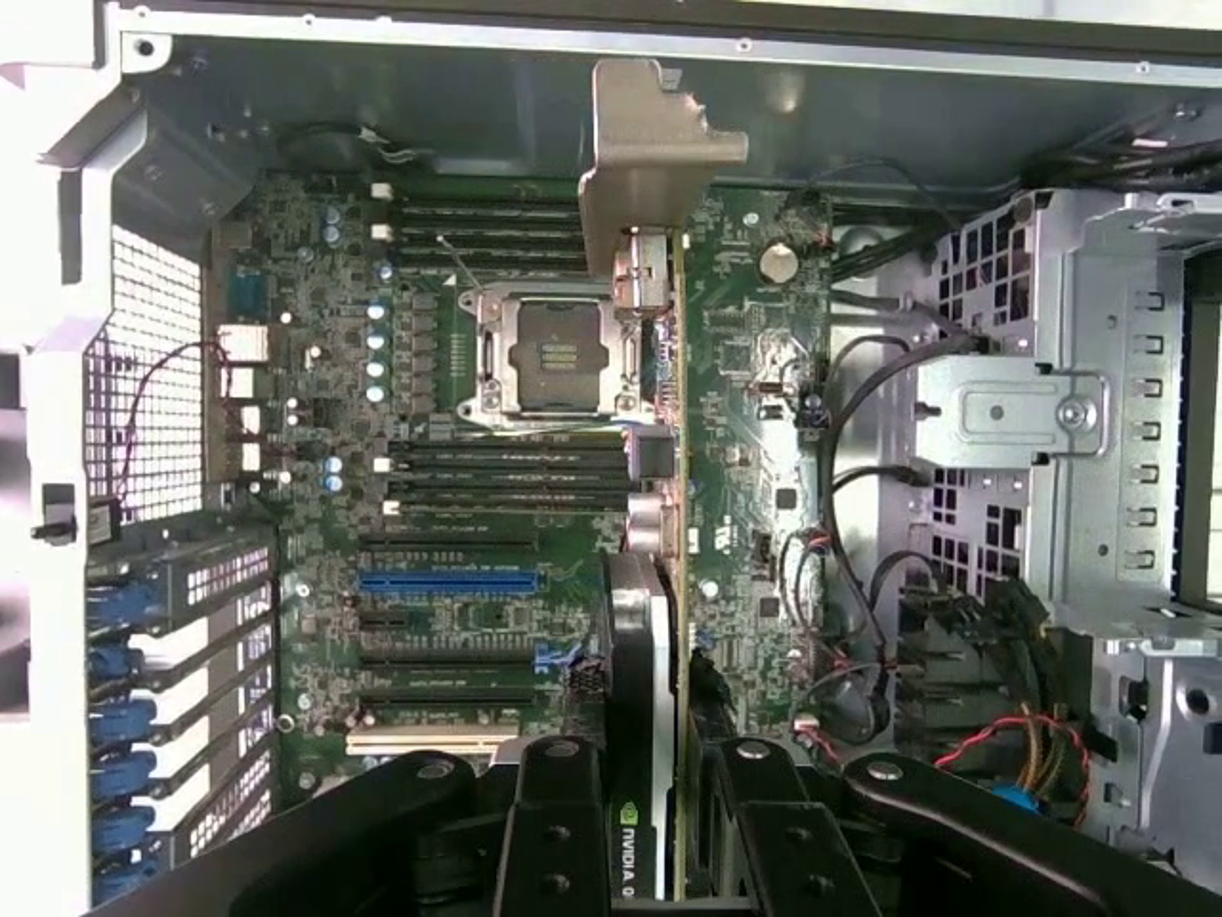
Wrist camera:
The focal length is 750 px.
Measured against the dull silver metal bracket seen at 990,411, does the CPU socket sit left or right in the frame?

left

Is the dull silver metal bracket too wide for a 7 centimeters grip?

nope

Hey, how would you shift the motherboard seen at 447,524 so it ends up where the dull silver metal bracket seen at 990,411 is? Use the camera's left/right, up/down and forward/back. Use cm.

right 24.7 centimeters, then up 5.3 centimeters, then back 6.4 centimeters

Is the CPU socket down or up from the motherboard seen at 447,524, going by the image?

up

